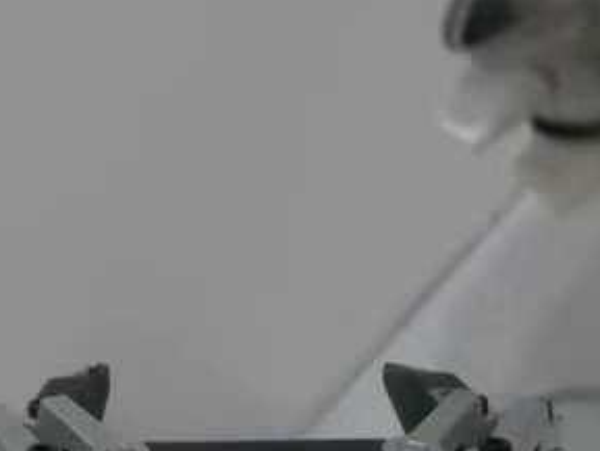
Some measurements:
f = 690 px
If I'm looking through this camera, how far away is the spot at pixel x=187, y=52? Answer in cm. Answer in JSON.
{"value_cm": 65.8}

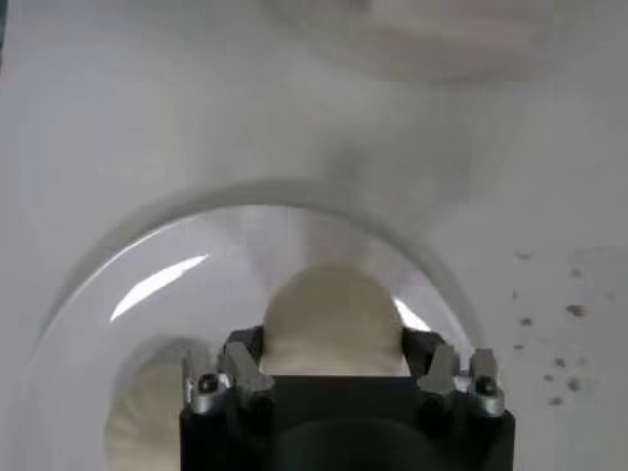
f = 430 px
If I'm looking through this camera, how far away is the spot at pixel x=613, y=62? Answer in cm. Answer in JSON.
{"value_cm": 34.4}

